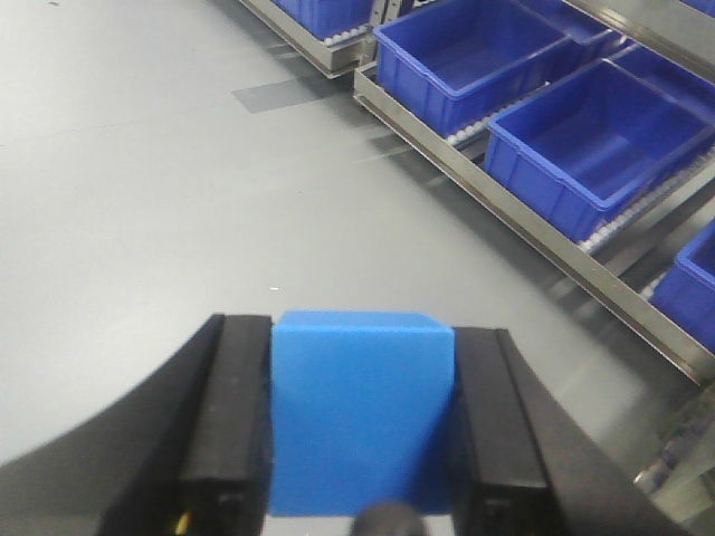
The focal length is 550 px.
What's the depth of the floor @ 169,168 in this frame? (in inches) Format: JSON -> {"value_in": 59.6}
By how much does the camera's distance to the point at 205,111 exceed its distance to the point at 493,434? (in inches) Format: JSON -> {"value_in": 63.5}
In the actual world, the light blue block @ 363,419 is how far from the floor @ 169,168? (in inches) Format: JSON -> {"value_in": 59.1}
Of the two, the light blue block @ 363,419 and the point at 30,248, which is closest to the camera? Format: JSON -> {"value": "light blue block @ 363,419"}
The point at 528,78 vs the point at 384,434, which is nearer the lens? Format: JSON -> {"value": "point at 384,434"}
Does the point at 706,345 appear deeper in the image than the point at 167,480? Format: JSON -> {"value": true}
Estimate, in the real 3D scene, the distance from the point at 30,248 to the point at 706,345. (in inches) Format: JSON -> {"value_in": 59.2}
